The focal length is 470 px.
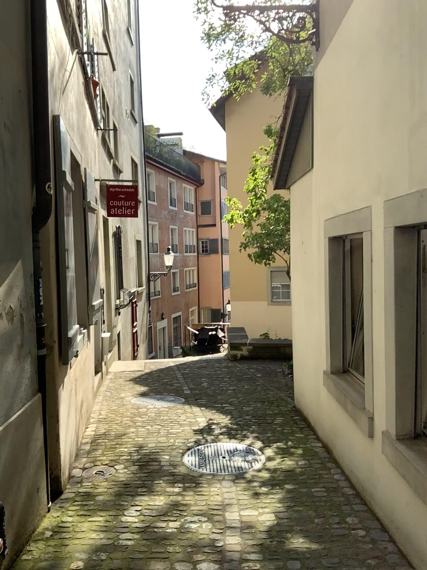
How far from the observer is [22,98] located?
9.30 feet

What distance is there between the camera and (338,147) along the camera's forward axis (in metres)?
3.62

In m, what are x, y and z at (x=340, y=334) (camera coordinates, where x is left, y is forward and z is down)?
(-1.12, 4.20, 0.45)

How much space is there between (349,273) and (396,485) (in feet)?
6.36

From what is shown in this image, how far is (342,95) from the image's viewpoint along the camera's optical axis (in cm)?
349

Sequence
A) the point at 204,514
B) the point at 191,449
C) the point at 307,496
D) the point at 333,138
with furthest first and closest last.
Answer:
the point at 191,449 → the point at 333,138 → the point at 307,496 → the point at 204,514

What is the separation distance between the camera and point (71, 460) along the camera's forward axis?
4.00 m

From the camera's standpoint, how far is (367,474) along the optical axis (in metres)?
3.10

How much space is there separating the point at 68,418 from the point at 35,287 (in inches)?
53.2

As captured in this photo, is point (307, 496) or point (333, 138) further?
point (333, 138)

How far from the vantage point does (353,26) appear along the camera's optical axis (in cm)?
317

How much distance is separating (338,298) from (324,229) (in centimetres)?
63

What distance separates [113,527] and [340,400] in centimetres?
190

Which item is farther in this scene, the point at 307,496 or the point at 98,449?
the point at 98,449

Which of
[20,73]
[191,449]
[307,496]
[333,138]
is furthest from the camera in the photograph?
[191,449]

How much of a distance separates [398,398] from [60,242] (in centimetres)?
245

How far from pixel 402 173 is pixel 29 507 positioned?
280 centimetres

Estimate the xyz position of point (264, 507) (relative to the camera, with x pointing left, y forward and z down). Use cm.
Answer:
(-33, 311, 147)

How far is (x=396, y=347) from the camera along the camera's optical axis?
258 cm

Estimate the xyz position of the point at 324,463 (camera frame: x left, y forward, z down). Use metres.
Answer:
(-0.91, 3.92, 1.48)

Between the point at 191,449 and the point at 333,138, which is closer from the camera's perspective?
the point at 333,138

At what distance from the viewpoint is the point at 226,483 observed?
3.56 metres

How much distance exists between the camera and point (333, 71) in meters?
3.80
